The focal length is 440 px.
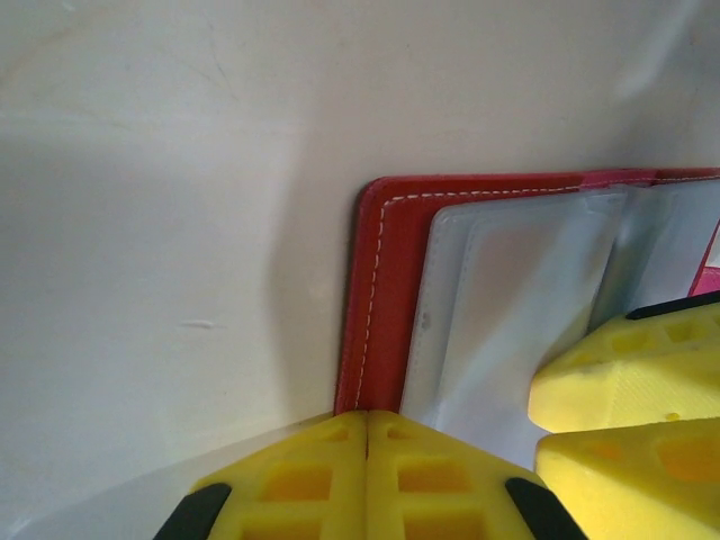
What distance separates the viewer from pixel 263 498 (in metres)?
0.062

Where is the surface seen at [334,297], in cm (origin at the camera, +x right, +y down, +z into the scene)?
(-0.5, 0.5, 7.8)

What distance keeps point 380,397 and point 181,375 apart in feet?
0.131

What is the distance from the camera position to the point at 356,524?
54 mm

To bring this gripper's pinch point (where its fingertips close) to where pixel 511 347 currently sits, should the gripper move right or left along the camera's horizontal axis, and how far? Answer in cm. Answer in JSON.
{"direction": "right", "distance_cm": 3.6}

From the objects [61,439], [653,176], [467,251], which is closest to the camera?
[61,439]

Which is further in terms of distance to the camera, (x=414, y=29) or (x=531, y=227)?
(x=531, y=227)

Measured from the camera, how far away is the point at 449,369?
0.099m

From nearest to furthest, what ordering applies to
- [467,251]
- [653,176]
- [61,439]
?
1. [61,439]
2. [467,251]
3. [653,176]

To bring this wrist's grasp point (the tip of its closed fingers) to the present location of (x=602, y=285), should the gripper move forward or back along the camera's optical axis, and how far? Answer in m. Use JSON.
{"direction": "forward", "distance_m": 0.037}

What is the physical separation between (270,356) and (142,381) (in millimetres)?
20

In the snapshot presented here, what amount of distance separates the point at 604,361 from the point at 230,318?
9.5cm

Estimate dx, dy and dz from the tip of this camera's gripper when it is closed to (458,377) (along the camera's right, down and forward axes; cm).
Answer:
(2.1, -1.0, 0.9)

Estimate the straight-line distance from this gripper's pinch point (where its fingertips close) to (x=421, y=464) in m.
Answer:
0.024

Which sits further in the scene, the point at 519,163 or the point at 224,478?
the point at 519,163

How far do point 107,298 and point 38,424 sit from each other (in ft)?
0.064

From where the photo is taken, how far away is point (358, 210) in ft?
0.243

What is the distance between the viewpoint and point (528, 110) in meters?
0.088

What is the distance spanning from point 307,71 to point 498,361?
8.2 cm

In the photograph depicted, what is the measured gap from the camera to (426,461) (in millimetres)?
71

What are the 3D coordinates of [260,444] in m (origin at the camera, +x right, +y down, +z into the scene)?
(-0.019, 0.033, 0.082)

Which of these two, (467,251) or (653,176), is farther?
(653,176)

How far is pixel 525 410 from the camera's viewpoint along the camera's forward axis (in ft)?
0.429

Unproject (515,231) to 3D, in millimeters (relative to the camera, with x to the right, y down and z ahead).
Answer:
(33, -8, 94)

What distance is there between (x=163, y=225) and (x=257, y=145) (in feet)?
0.053

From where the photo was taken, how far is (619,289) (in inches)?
5.41

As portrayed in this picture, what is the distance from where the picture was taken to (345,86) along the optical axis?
2.53 inches
